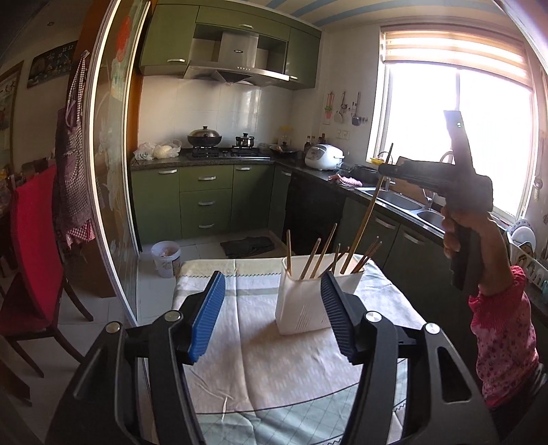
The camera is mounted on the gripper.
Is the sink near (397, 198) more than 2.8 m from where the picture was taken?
no
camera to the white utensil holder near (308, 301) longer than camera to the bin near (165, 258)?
no
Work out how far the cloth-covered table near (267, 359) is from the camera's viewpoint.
0.32 m
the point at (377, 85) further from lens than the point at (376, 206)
yes
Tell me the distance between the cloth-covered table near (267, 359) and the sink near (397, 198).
1.36 m
